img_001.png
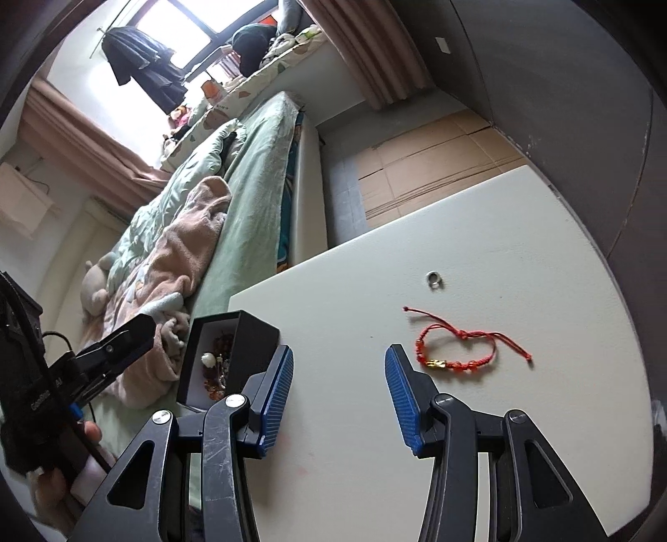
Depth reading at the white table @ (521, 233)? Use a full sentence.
Looking through the camera, the white table @ (521, 233) is about 0.18 meters away.
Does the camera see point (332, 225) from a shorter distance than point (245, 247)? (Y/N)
N
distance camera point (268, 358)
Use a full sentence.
Relative to the camera, point (268, 358) sits at a depth of 0.26 meters.
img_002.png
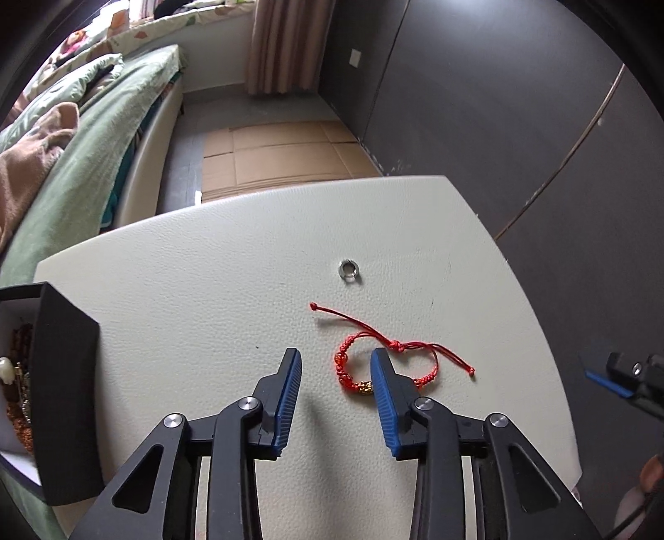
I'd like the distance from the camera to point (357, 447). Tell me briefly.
The image puts point (357, 447) at a depth of 0.12 meters.
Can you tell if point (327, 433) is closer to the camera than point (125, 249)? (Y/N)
Y
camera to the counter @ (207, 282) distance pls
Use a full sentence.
The image puts the counter @ (207, 282) at a depth of 0.14 meters.
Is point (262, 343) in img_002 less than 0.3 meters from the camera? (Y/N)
Y
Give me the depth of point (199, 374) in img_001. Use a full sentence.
Measured from the camera, point (199, 374) in img_001 is 0.27 meters away.
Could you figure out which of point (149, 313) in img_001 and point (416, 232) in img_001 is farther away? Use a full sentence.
Of point (149, 313) in img_001 and point (416, 232) in img_001, the one sitting further away is point (149, 313) in img_001.
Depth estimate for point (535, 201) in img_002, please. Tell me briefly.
The depth at point (535, 201) in img_002 is 0.40 meters.
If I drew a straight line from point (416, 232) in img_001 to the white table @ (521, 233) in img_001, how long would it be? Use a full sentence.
Measured in 3D, the distance from point (416, 232) in img_001 to the white table @ (521, 233) in img_001 is 0.11 meters.
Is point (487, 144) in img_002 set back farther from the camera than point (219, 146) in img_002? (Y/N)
N
